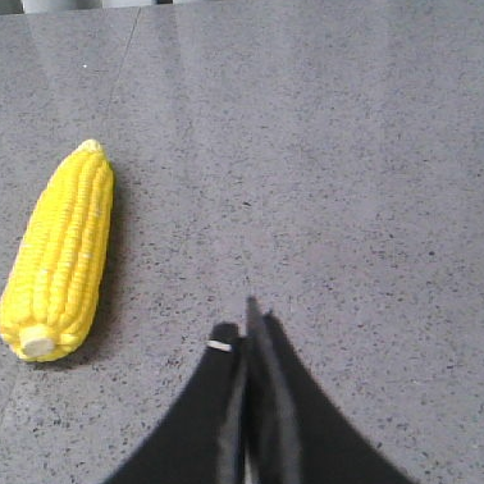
<question>Which direction and how far sideways to align the fingertips with the corn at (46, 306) (millimeters)?</question>
<answer>The off-center distance of the corn from the gripper centerline is 102 mm left.</answer>
<question>distance camera the corn
In millimeters, please.</question>
<answer>Seen from the camera, the corn lies at a depth of 321 mm.</answer>
